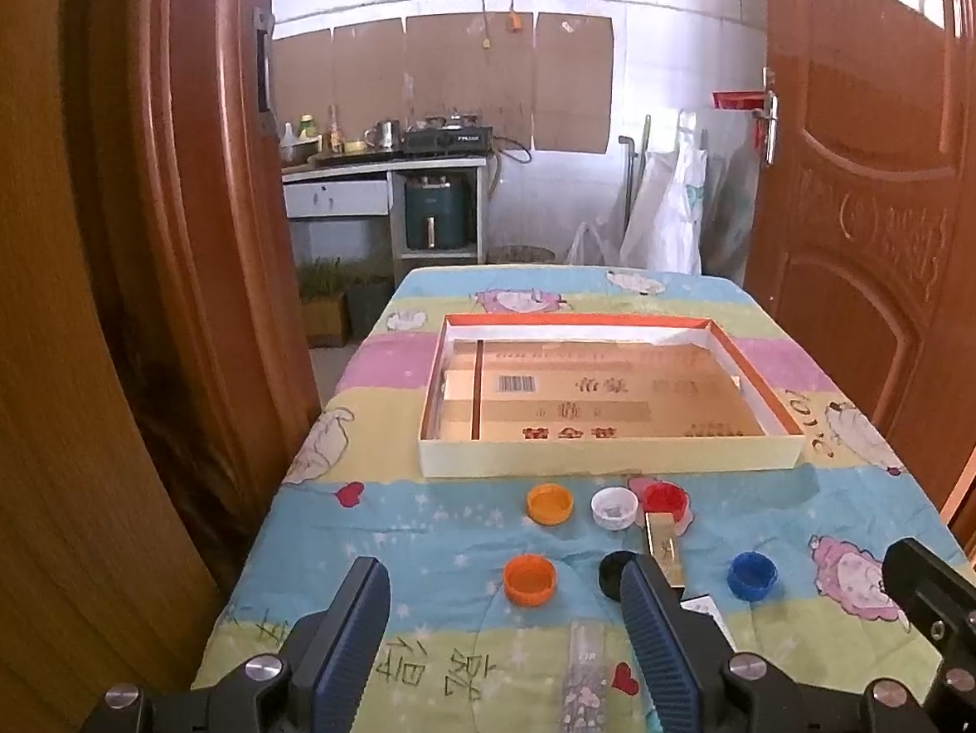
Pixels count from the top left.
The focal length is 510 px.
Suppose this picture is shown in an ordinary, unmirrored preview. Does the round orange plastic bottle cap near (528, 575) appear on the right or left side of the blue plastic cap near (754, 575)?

left

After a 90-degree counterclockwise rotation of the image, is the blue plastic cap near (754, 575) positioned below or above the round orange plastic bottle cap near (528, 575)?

above

